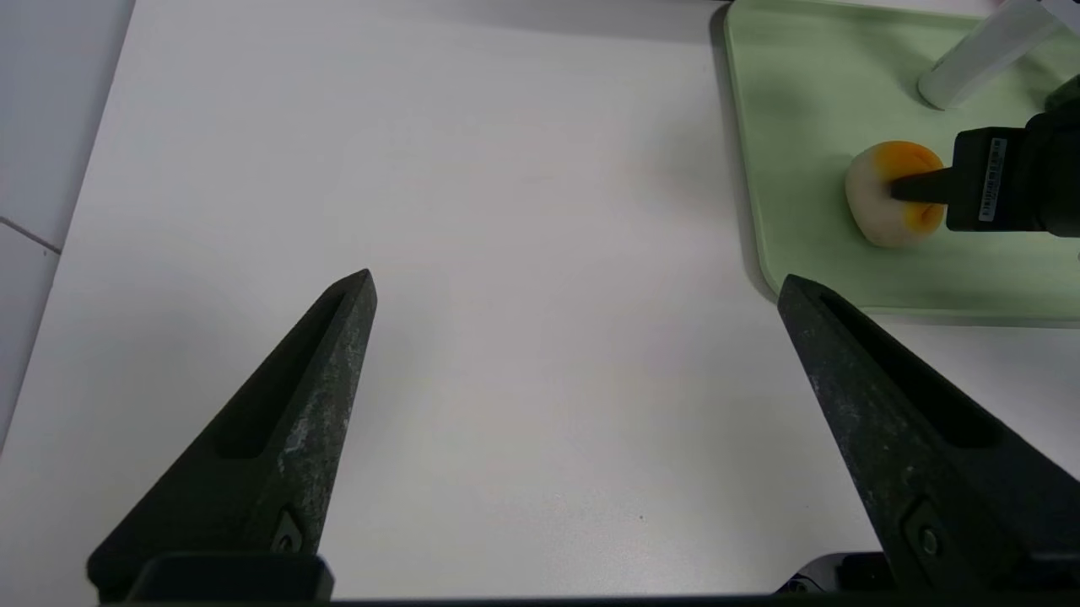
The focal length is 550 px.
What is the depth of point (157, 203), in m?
0.326
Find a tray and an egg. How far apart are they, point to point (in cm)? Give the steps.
Tray: pixel (811, 101), depth ≈ 41.6 cm
Egg: pixel (878, 212), depth ≈ 35.4 cm
Offset across the image ≈ 9.7 cm
Depth offset = 41.6 - 35.4 = 6.2 cm
Total distance = √(offset across the image² + depth offset²) = √(9.7² + 6.2²) = 11.5 cm
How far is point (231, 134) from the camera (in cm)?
34.8
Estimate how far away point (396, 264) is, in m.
0.333
